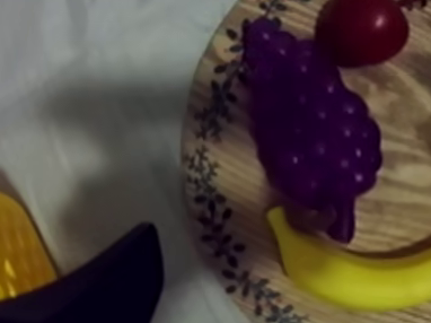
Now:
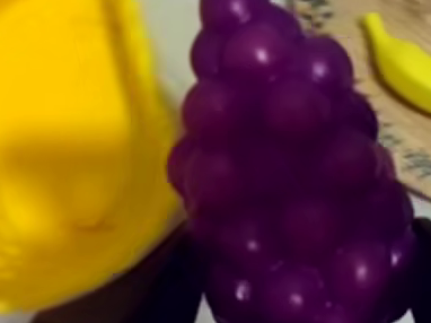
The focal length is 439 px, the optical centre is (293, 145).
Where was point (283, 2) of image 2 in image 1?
[180, 198]
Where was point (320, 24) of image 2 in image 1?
[221, 226]
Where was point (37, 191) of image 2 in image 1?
out of view
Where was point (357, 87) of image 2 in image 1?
[267, 286]
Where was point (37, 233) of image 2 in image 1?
out of view
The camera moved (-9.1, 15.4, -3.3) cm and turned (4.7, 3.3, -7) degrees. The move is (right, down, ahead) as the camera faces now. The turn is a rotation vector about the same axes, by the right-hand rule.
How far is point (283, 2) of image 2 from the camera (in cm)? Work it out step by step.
Same point in image 1: (180, 198)
Lens distortion: too large to triangulate
Depth by eye ≈ 31.2 cm
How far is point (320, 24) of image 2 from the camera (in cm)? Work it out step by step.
Same point in image 1: (221, 226)
Lens distortion: small
With the camera's turn undone = (221, 226) rotated by (-4.7, -3.3, 7) degrees = (181, 254)
Disparity in y = 254 − 24 = 230 px
Pixels from centre = 254 − 145 = 109 px
Depth = (focal length × move down − pixels from centre × move ahead) / disparity = (439 × 15.4 − 109 × (-3.3)) / 230 = (6760.6 − (-359.7)) / 230 = 7120.3 / 230 = 31.0 cm
